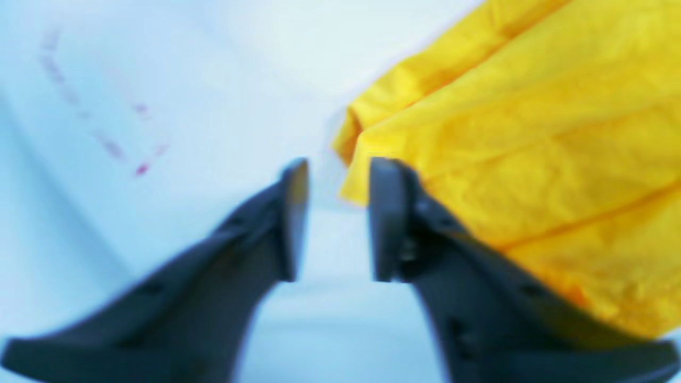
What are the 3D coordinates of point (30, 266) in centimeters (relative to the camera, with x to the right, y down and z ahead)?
(-36.2, 8.2, 32.4)

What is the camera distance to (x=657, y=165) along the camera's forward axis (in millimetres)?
135

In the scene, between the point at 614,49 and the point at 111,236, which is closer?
the point at 614,49

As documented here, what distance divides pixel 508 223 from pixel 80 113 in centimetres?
42.5

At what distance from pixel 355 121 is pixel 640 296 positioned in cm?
19.1

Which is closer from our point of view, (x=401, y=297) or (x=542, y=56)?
(x=542, y=56)

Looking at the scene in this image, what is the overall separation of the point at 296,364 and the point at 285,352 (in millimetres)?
18

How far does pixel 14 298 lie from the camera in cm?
30.9

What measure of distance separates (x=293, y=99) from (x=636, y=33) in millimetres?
180

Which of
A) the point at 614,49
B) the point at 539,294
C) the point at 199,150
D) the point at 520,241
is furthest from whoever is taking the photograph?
the point at 199,150

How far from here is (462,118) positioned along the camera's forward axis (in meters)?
0.157

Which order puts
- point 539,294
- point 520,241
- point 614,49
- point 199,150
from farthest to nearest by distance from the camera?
point 199,150
point 520,241
point 614,49
point 539,294

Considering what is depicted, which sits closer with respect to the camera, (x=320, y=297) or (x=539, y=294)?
(x=539, y=294)

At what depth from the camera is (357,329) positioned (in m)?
0.274

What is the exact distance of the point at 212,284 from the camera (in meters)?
0.063

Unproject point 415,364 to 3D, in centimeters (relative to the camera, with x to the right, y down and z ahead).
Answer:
(6.2, 15.2, 25.8)

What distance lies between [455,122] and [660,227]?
4.46 inches

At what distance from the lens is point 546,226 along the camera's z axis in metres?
0.167

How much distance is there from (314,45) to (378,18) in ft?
0.142

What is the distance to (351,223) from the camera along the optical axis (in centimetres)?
22.6

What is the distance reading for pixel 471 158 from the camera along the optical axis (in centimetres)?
16.5

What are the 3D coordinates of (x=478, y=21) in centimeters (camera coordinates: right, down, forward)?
(6.5, -8.5, 14.1)

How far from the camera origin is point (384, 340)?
0.864 ft
